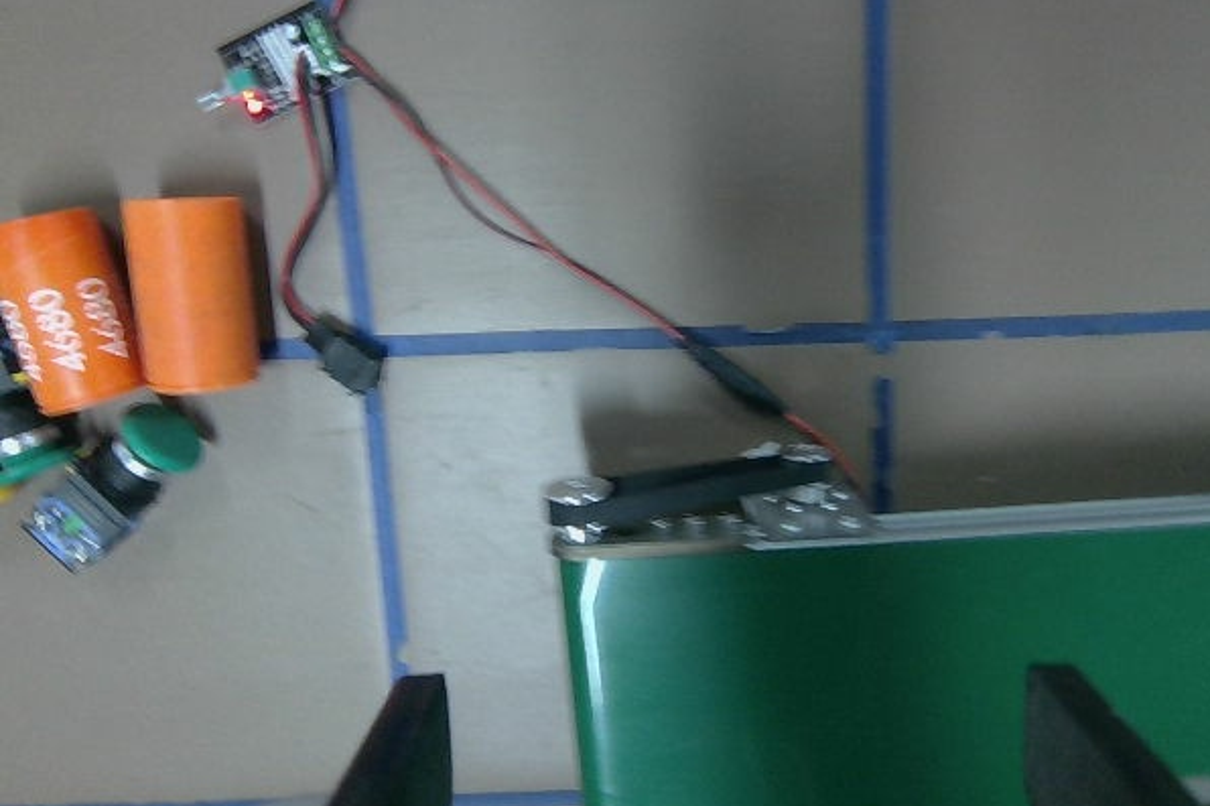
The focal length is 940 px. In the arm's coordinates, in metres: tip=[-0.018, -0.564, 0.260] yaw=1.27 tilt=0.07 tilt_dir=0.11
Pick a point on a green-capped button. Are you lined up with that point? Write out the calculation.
Green-capped button: at (155, 431)
Spot straight below the gripper: (668, 368)
Gap right in the image ~ -0.232 m
Gap up in the image ~ -0.020 m
Image right, in the arm's axes = (cos(yaw), sin(yaw)) = (cos(1.27), sin(1.27)) = (0.296, 0.955)
Image up, in the arm's axes = (-sin(yaw), cos(yaw)) = (-0.955, 0.296)
Move = gap right * image right + gap up * image up = -0.232 * (0.296, 0.955) + (-0.020) * (-0.955, 0.296) = (-0.050, -0.227) m
Target = tip + move = (-0.018, -0.564) + (-0.050, -0.227) = (-0.068, -0.791) m
Distance to move = sqrt((-0.050)**2 + (-0.227)**2) = 0.232 m
Lined up (within 0.02 m)? 0.232 >= 0.02, so no
